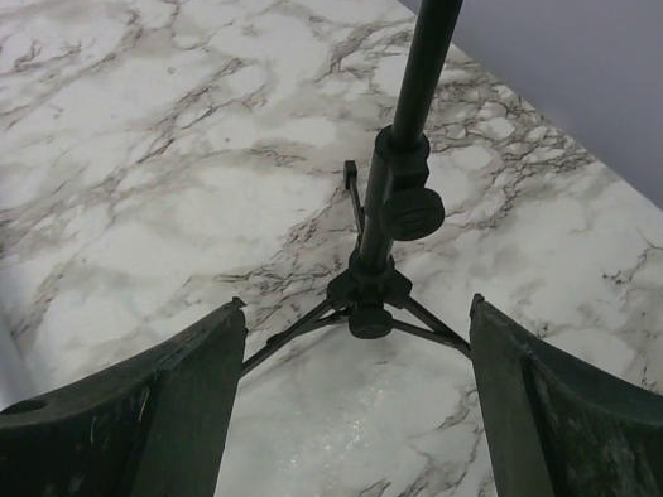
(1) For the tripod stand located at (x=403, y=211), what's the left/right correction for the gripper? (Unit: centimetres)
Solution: My estimate is 1.5 centimetres to the right.
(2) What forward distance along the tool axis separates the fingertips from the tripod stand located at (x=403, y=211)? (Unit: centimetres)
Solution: 3.5 centimetres forward.
